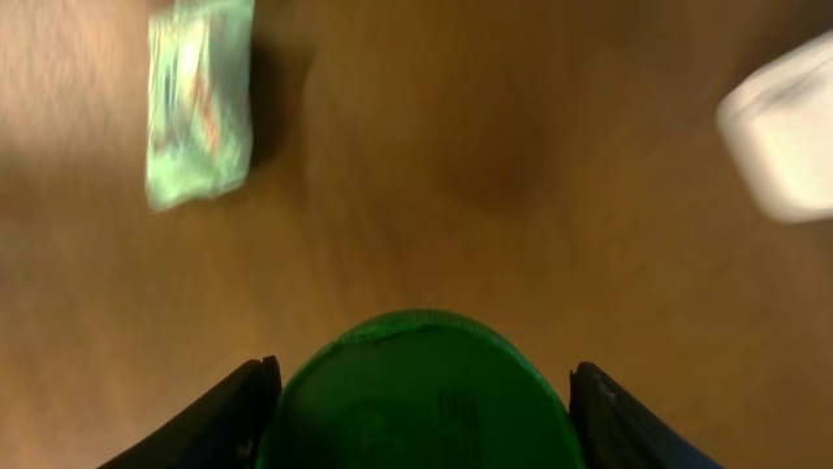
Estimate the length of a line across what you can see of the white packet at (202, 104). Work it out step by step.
Physical span ~ 6.0 cm
Opposite edges: (149, 104), (248, 105)
Span in pixels = sqrt((248 - 149)**2 + (105 - 104)**2) = 99 px
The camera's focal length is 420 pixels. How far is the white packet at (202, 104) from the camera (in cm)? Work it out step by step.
Depth = focal length * physical span / span in pixels = 420 * 6.0 / 99 = 25.5 cm
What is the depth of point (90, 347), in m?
0.286
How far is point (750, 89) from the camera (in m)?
0.251
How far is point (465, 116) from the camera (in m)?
0.284
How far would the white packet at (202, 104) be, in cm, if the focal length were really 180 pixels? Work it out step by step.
Depth = focal length * physical span / span in pixels = 180 * 6.0 / 99 = 10.9 cm
